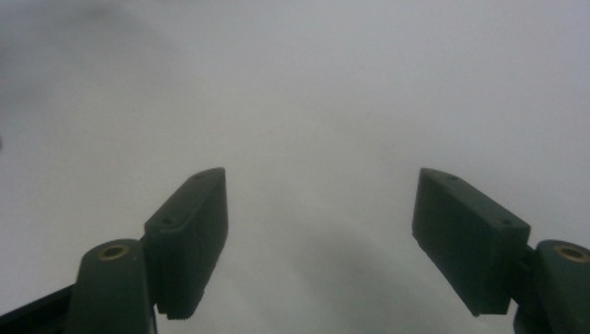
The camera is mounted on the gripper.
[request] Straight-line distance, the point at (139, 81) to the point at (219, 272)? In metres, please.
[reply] The distance separating the point at (139, 81) and the point at (219, 272) is roughly 0.144 m.
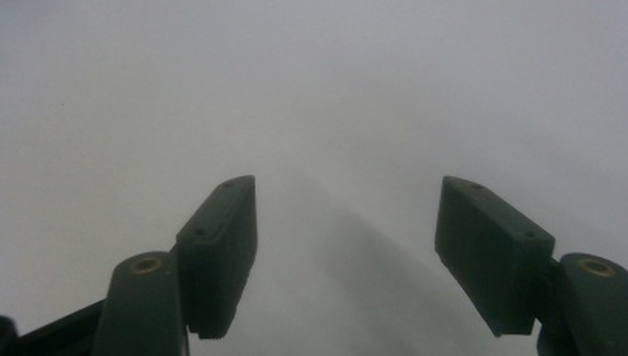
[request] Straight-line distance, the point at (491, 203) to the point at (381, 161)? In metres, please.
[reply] The distance separating the point at (491, 203) and the point at (381, 161) is roughly 0.072 m.
